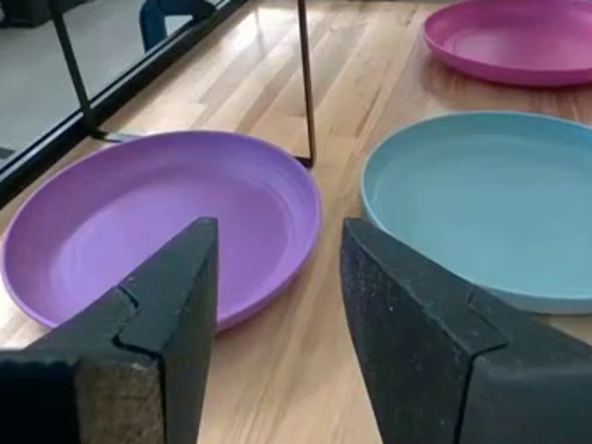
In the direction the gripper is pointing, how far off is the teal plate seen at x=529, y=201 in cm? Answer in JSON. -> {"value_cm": 22.0}
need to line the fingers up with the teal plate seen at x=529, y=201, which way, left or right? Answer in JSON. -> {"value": "right"}
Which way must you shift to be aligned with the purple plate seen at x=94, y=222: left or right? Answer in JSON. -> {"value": "left"}
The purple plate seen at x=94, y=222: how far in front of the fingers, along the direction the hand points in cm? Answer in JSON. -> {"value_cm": 24.1}
